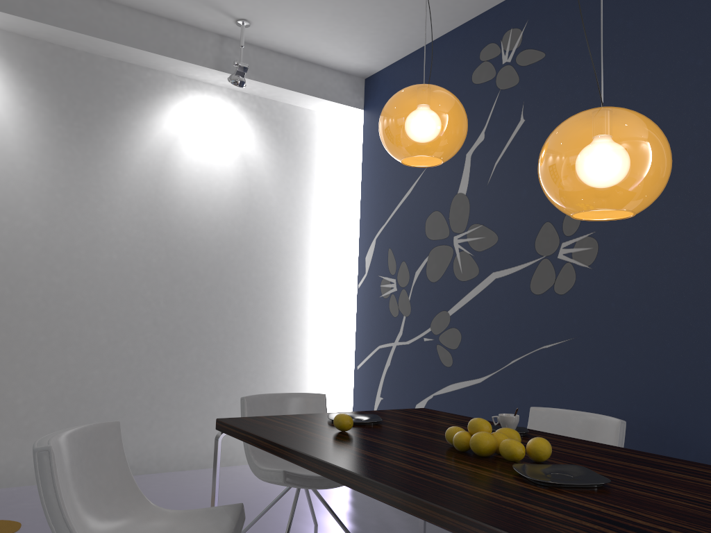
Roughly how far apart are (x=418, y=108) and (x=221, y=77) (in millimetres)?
3221

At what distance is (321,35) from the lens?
493 cm

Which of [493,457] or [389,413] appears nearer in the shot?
[493,457]

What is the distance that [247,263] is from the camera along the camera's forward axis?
531 centimetres

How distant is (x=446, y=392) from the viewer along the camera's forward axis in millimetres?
4458

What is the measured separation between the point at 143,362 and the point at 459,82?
3236 mm

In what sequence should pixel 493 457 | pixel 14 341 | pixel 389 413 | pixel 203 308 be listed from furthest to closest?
pixel 203 308 > pixel 14 341 > pixel 389 413 > pixel 493 457

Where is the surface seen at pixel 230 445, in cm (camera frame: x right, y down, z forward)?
(-104, 149, 513)

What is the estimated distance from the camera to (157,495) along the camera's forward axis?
419cm

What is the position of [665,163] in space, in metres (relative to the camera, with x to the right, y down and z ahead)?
(0.83, -0.27, 1.64)

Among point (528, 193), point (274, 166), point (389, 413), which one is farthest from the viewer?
point (274, 166)

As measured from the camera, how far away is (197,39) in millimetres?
4878

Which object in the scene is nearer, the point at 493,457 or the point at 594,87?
the point at 493,457

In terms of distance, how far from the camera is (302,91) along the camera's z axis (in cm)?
537

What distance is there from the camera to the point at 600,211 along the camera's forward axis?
6.20 feet

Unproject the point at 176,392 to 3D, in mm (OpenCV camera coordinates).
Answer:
(-1425, 1004, 4907)

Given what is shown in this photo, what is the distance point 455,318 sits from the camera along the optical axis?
14.6ft

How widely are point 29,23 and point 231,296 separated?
8.12 feet

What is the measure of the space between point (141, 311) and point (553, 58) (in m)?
3.48

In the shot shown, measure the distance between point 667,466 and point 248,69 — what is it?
4.32 m

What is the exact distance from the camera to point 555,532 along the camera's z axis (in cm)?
125

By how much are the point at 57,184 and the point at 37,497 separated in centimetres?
218
